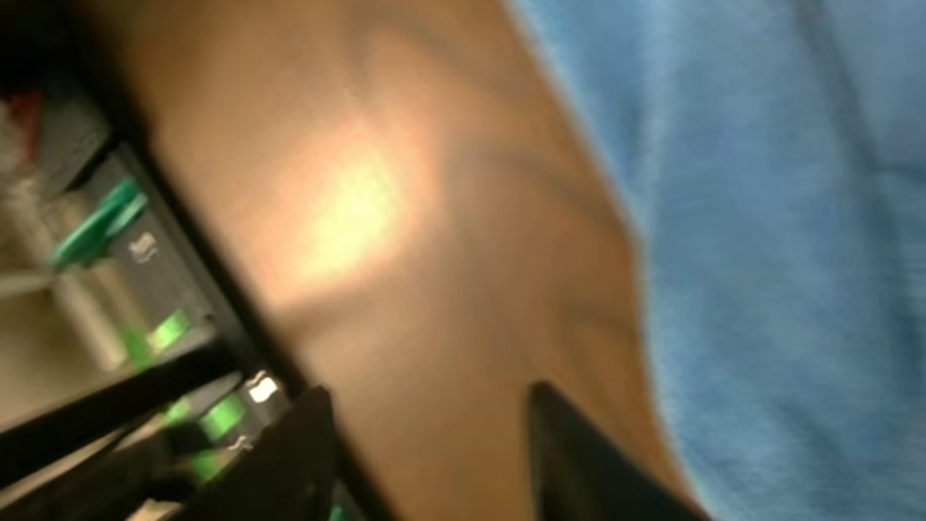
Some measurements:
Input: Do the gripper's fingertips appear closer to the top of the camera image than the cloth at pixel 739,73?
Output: no
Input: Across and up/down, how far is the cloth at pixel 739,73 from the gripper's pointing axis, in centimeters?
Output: right by 13.6 cm, up by 4.4 cm
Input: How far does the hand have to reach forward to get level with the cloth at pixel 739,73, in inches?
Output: 6.2 in
